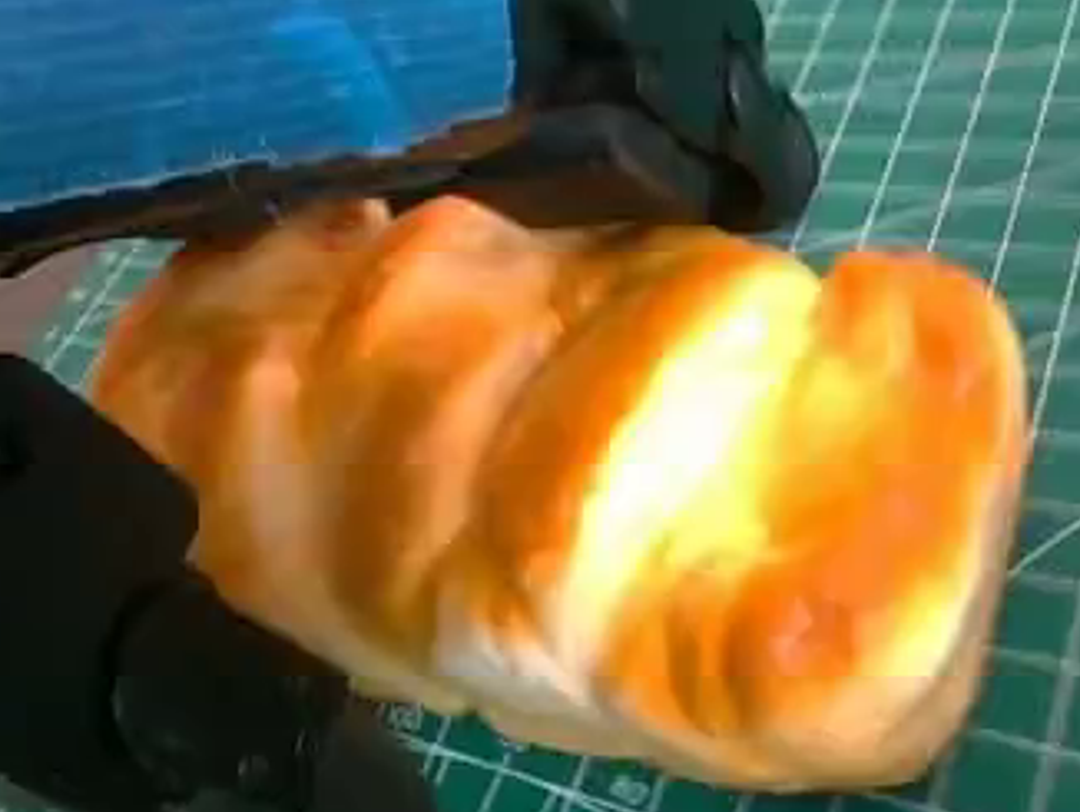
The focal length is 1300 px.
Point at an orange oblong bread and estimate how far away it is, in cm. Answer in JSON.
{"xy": [654, 492], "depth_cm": 12.3}
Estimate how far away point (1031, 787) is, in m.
0.129
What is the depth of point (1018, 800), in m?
0.129
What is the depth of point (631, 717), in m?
0.124
